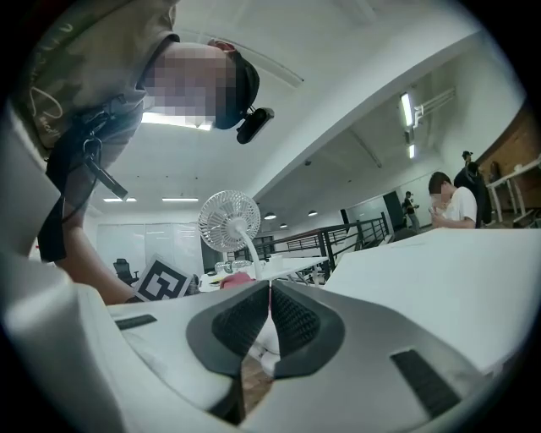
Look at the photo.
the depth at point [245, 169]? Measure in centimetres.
345.4
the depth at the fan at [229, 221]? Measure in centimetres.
26.4
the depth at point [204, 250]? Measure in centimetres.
526.1
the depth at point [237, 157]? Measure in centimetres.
350.0
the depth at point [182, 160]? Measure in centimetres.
310.1
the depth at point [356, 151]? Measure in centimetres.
350.6
